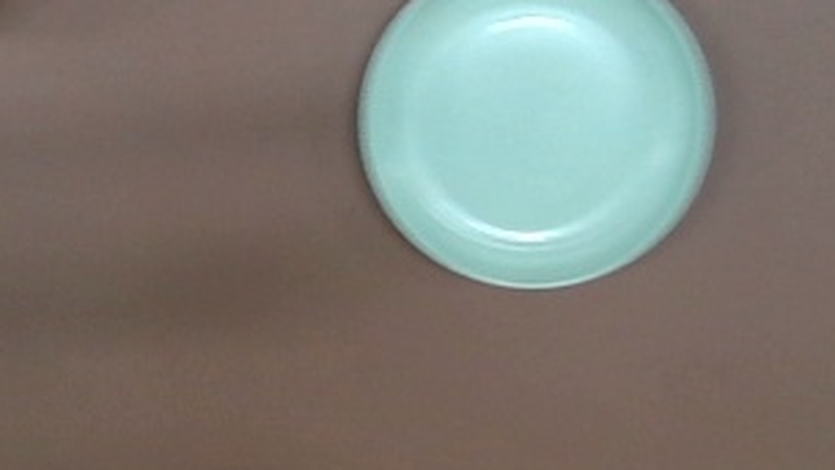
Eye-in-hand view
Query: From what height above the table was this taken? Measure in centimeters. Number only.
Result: 63.6
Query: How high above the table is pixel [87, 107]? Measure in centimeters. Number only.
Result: 0.0
